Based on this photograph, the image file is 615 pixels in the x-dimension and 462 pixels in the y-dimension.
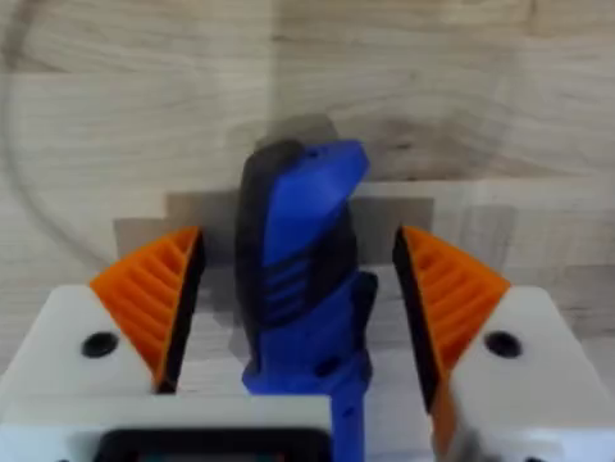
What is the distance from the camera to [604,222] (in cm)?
22.3

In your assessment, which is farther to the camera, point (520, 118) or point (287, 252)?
point (520, 118)

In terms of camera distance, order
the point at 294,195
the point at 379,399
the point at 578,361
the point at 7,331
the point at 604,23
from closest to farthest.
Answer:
the point at 578,361, the point at 294,195, the point at 604,23, the point at 7,331, the point at 379,399

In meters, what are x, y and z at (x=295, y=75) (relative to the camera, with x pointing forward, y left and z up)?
(0.175, 0.005, 0.059)

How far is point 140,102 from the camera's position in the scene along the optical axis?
17.2 cm

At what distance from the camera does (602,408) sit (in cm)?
9.9

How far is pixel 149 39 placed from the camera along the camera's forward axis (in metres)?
0.16

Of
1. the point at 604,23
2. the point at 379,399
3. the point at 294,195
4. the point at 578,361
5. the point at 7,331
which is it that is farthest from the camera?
the point at 379,399

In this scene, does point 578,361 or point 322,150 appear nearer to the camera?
point 578,361

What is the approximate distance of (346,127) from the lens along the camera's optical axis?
0.612 ft

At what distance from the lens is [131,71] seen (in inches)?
6.57

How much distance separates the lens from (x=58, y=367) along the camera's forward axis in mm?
134

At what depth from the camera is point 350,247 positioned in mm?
175

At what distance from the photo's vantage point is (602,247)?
0.750 ft

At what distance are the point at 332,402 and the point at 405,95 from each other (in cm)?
13.2

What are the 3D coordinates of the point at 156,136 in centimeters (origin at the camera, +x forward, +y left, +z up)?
(17.8, 5.8, 3.6)

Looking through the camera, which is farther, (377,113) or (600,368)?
(600,368)

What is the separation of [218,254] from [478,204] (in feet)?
0.38

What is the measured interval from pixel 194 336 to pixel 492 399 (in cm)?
15.4

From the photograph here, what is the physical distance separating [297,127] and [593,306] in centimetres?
18.0

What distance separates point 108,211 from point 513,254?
0.598 feet

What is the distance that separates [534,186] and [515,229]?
0.069 feet

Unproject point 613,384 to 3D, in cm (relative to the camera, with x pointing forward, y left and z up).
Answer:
(27.3, -17.3, -8.7)
